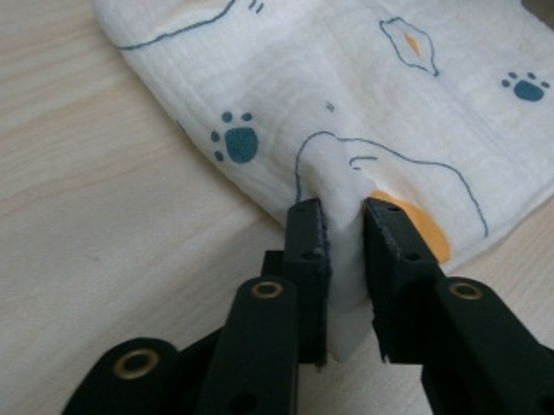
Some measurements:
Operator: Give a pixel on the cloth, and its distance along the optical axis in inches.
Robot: (393, 104), 4 in
